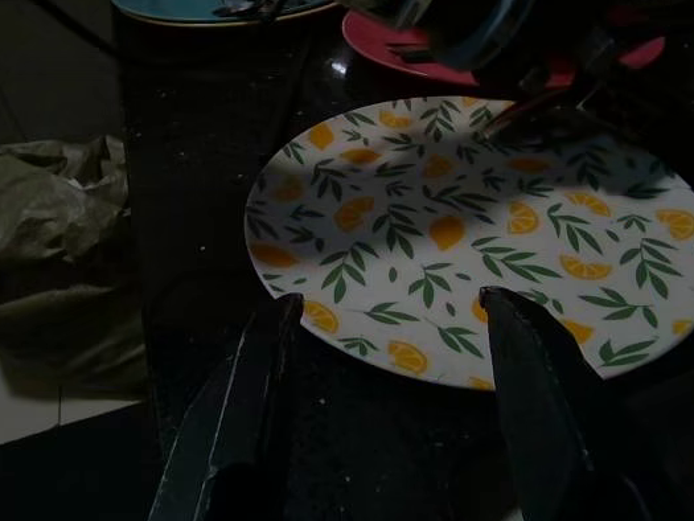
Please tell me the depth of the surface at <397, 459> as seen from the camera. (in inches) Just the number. 6.2
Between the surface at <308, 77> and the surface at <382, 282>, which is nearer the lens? surface at <382, 282>
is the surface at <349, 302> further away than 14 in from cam no
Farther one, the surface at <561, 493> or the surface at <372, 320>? surface at <372, 320>
